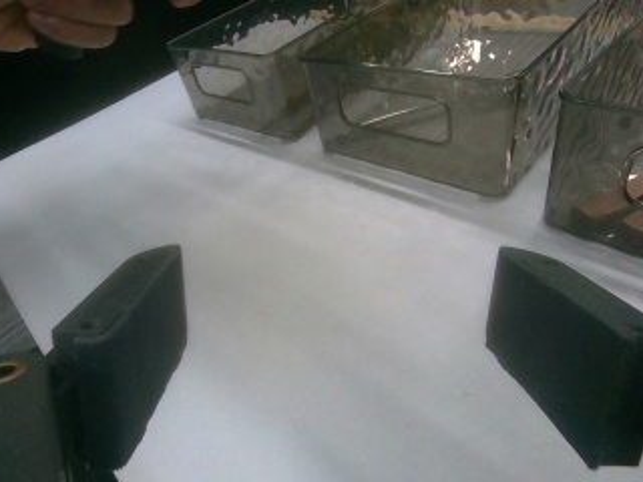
Comparing how far the point at [298, 368] and the point at [123, 348] are from the camera, the farther is the point at [298, 368].
Comparing how far the point at [185, 55] and the point at [400, 187] are from the camera, the farther is the point at [185, 55].
Of the point at [183, 201] and the point at [344, 79], the shallower in depth is the point at [344, 79].
The estimated depth of the point at [292, 111] from the camera is 0.364 m.
The distance separating the point at [344, 79] and the point at [123, 348] is roughly 0.257 m.
A straight line from the point at [292, 111] to the point at [298, 368] would be 0.228 m long.
